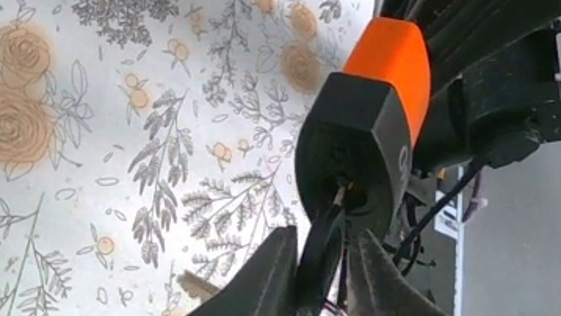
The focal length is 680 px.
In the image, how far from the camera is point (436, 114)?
1.620 feet

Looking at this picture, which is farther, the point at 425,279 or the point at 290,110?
the point at 425,279

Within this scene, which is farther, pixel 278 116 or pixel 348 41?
pixel 348 41

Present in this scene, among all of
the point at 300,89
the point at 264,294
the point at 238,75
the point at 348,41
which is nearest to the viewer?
the point at 264,294

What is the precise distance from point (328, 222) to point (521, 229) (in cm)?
54.2

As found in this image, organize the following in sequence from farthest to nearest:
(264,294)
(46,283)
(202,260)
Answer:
(202,260) > (46,283) > (264,294)

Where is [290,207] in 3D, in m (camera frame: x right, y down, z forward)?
(0.007, 0.033, 0.451)

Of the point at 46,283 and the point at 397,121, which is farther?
the point at 46,283

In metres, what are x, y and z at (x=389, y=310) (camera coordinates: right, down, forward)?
(0.015, 0.022, 0.094)

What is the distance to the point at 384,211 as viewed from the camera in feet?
0.509

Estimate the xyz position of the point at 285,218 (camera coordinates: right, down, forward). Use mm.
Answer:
(4, 40, 445)

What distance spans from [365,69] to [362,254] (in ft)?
0.173

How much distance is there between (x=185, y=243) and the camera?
1.282 feet

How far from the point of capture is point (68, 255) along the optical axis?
34.3 cm

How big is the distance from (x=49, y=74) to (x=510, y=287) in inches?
17.03

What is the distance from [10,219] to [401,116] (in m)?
0.240

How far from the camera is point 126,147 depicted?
382 millimetres

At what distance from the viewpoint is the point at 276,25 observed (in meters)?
0.489

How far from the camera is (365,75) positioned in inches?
5.96

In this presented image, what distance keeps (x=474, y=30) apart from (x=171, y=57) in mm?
259

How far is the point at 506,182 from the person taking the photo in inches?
25.24

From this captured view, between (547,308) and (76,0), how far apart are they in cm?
50.0

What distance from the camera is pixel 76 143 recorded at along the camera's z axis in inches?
14.30
